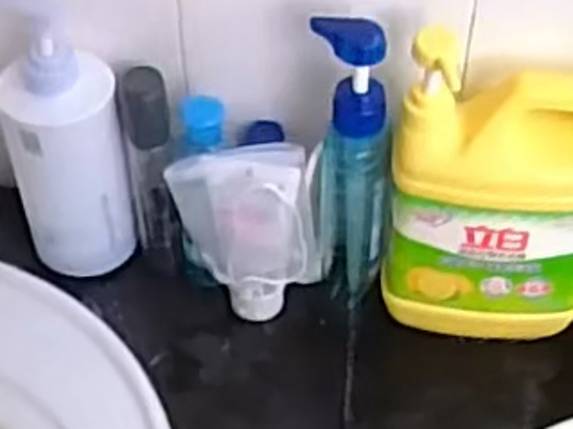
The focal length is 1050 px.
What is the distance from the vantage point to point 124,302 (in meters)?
0.820

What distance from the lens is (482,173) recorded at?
671 mm

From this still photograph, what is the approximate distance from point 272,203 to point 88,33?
7.31 inches

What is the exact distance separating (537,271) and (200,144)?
252 mm

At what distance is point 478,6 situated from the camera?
26.23 inches

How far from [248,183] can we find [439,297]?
0.160m

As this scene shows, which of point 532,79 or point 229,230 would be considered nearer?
point 532,79

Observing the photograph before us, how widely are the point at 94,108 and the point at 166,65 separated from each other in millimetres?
63

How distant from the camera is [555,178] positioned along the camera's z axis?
67.3cm

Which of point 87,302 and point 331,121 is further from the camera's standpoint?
point 87,302

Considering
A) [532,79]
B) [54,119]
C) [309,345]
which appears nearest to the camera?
[532,79]

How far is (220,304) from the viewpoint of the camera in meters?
0.828

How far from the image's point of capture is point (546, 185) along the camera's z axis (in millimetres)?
675

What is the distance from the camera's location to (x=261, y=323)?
0.811m

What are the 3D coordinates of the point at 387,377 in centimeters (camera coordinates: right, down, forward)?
(7.5, 12.1, 77.4)

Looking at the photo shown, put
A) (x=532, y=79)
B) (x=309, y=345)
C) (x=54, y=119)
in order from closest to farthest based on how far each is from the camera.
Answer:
(x=532, y=79) < (x=54, y=119) < (x=309, y=345)

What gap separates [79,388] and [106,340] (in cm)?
4.4

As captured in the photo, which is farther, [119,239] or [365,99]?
[119,239]

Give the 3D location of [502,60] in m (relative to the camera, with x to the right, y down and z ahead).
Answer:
(0.141, -0.101, 0.685)

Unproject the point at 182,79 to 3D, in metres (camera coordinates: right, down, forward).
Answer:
(-0.075, -0.097, 0.769)

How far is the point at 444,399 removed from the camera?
29.48 inches

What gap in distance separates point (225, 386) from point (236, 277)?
0.082 meters

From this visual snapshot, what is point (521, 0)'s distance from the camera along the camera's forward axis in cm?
65.0
